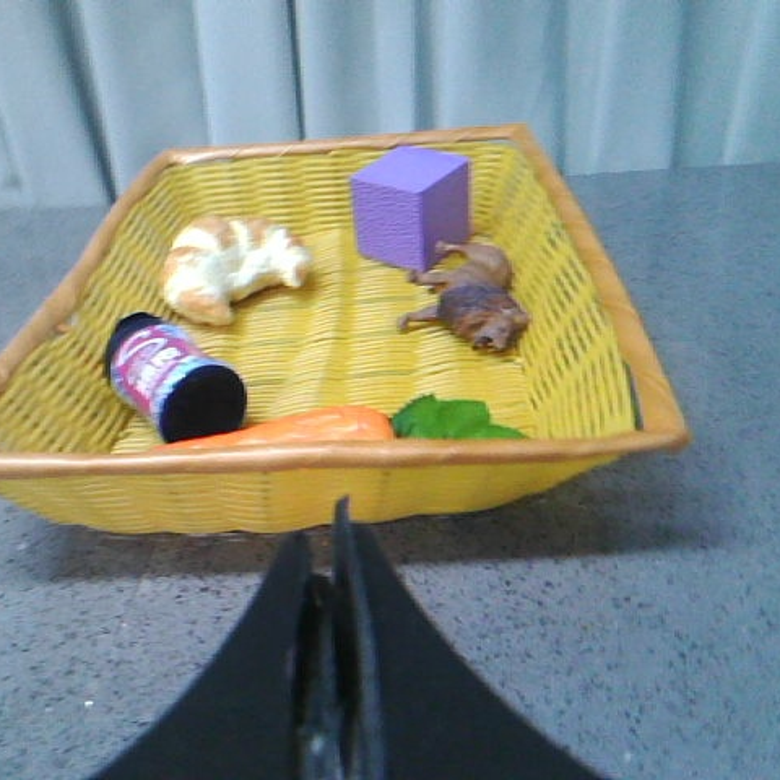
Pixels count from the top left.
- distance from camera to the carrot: 34.2 cm
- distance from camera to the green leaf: 32.5 cm
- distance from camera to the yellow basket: 29.8 cm
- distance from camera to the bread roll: 51.6 cm
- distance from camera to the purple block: 51.6 cm
